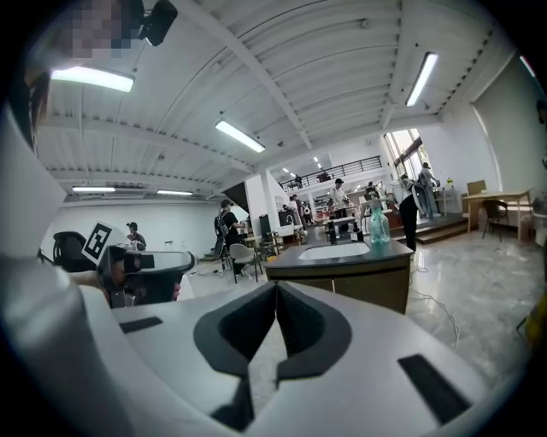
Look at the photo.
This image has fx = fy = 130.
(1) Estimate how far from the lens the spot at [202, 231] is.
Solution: 504.8 centimetres
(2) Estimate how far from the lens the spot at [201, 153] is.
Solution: 236.9 centimetres
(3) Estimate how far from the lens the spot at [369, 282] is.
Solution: 51.7 centimetres
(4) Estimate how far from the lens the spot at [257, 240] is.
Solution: 430.2 centimetres
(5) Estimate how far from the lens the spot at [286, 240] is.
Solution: 370.3 centimetres
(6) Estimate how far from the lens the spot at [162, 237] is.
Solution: 378.3 centimetres
